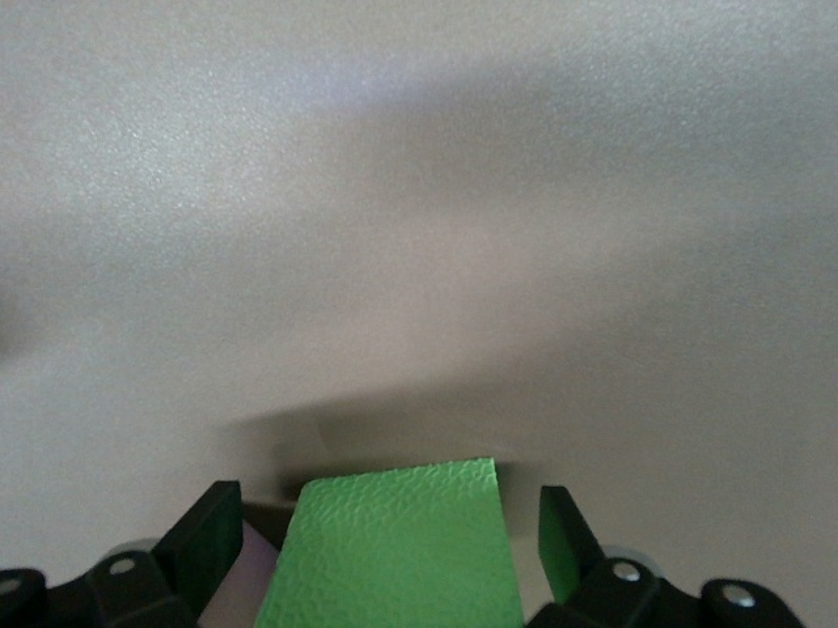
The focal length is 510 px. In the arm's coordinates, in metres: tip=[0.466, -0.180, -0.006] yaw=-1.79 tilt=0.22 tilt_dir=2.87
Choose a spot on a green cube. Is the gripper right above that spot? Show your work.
Green cube: pixel (394, 551)
Going straight down, the gripper lands at: (391, 509)
Gap right in the picture: about 0.004 m
Gap up in the picture: about 0.018 m (measured parallel to the ground, though from here the point appears below the landing spot)
Picture right, in the arm's axes = (cos(yaw), sin(yaw)) = (cos(-1.79), sin(-1.79)) = (-0.217, -0.976)
Picture up, in the arm's axes = (-sin(yaw), cos(yaw)) = (0.976, -0.217)
Move = gap right * picture right + gap up * picture up = 0.004 * (-0.217, -0.976) + 0.018 * (0.976, -0.217) = (0.017, -0.008) m
Goal = tip + move = (0.466, -0.180) + (0.017, -0.008) = (0.483, -0.188) m
Length of the move = sqrt(0.017^2 + (-0.008)^2) = 0.019 m
Lined up (within 0.02 m)? 0.019 < 0.02, so yes
